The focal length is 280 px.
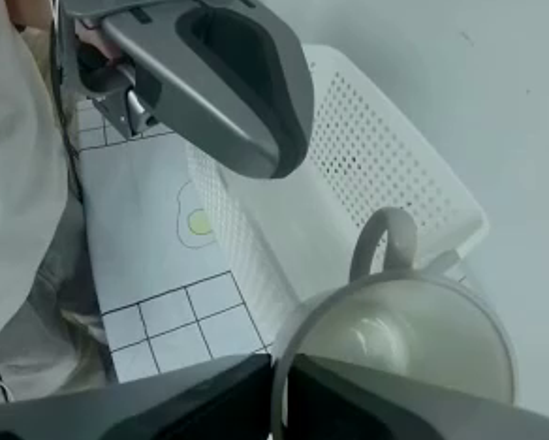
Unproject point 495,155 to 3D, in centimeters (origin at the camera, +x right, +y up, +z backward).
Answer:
(44.8, 13.1, -47.9)

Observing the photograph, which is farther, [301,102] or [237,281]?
[237,281]

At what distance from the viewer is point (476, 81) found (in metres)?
0.472

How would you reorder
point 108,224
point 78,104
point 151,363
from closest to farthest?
point 151,363 → point 108,224 → point 78,104

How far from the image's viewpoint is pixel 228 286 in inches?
15.75

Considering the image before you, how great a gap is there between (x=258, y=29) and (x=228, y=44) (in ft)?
0.056

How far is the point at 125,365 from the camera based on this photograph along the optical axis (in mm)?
318

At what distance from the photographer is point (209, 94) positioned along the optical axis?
97mm

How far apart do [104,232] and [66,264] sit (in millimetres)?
71

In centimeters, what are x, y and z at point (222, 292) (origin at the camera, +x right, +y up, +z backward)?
(-7.3, -10.3, -39.4)

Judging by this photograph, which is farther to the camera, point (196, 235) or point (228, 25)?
point (196, 235)

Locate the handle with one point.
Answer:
(384, 241)

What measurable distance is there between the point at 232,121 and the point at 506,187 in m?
0.612

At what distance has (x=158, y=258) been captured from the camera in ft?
1.298

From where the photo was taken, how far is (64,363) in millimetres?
335

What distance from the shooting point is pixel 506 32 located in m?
0.377

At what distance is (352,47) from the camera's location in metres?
0.799

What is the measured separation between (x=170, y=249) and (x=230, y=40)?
1.101ft
